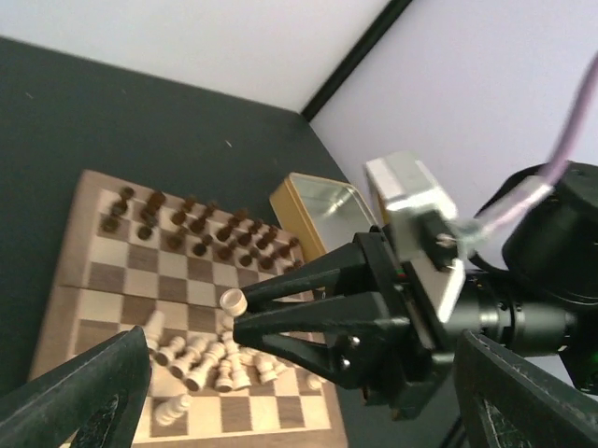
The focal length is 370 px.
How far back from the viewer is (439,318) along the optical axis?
183 millimetres

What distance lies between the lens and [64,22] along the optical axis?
1.689ft

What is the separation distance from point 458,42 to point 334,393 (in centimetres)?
69.7

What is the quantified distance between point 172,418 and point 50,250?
0.630 ft

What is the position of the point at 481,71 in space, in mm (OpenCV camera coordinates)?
(350, -300, 702)

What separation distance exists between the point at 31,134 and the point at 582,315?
0.520m

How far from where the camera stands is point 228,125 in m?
0.663

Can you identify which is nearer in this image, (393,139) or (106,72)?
(106,72)

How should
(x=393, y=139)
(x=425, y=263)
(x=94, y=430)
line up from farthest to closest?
(x=393, y=139)
(x=425, y=263)
(x=94, y=430)

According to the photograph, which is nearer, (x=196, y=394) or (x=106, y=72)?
(x=196, y=394)

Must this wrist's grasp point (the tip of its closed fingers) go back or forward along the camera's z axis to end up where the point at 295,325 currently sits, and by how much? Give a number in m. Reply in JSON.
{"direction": "forward", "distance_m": 0.090}

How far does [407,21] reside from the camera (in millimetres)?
787

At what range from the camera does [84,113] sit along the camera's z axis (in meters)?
0.465

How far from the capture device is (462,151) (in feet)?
2.403

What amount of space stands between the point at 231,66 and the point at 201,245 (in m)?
0.469

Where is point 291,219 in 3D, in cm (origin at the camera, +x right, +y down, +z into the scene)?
(-1.3, -1.0, 55.9)

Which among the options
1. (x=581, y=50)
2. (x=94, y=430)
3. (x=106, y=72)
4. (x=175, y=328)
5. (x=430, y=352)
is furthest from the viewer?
(x=581, y=50)

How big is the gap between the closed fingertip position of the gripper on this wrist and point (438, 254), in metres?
0.085

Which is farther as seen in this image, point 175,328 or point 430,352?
point 175,328

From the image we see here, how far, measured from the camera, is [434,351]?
0.172 metres

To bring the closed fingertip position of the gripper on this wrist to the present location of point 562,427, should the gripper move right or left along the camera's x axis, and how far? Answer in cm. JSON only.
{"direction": "right", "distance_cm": 4.0}

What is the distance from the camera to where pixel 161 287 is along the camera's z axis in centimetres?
35.7

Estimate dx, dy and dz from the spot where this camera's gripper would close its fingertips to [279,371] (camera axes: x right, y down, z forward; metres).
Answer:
(-0.021, 0.113, 0.272)

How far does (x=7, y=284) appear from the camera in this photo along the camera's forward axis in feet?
0.983

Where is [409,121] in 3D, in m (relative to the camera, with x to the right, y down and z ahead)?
(0.239, -0.230, 0.800)

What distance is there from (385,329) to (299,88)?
2.644ft

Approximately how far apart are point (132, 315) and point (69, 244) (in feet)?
0.280
